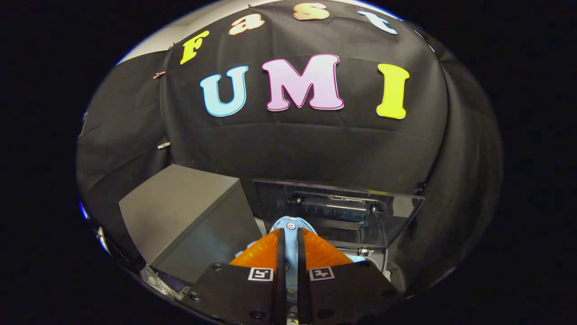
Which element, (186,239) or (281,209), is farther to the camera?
(281,209)

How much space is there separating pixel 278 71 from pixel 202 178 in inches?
23.01

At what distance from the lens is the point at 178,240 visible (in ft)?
0.58

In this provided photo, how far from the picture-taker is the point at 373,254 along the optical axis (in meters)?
0.31

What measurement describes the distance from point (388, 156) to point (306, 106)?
0.46 m

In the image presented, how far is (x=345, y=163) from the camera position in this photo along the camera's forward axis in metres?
0.68

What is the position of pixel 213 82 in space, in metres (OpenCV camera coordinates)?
(-0.423, -0.538, 0.586)

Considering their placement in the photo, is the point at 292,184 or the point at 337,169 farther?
the point at 337,169

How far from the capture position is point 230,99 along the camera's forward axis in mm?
642

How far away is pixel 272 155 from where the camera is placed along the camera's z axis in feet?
2.53

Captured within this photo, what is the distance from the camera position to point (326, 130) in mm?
621

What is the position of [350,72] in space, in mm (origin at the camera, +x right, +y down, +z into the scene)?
(239, -450, 446)

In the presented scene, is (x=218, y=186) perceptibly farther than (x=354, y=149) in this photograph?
No

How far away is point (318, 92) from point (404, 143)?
471mm

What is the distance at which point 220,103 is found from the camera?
661mm

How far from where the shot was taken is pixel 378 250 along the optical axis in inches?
12.18

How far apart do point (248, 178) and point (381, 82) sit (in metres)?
0.95

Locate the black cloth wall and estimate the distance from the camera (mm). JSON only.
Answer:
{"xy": [315, 144], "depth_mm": 673}
